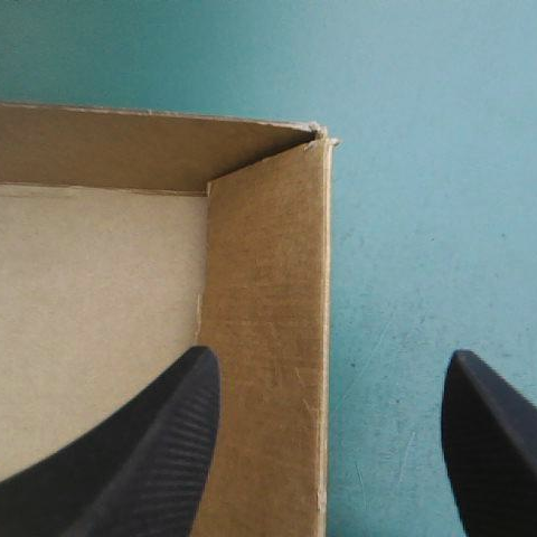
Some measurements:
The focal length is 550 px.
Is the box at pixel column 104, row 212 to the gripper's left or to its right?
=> left
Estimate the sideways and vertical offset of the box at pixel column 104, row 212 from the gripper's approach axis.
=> 12.7 cm left, then 2.2 cm down.
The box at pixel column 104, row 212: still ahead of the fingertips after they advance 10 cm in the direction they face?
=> Yes.
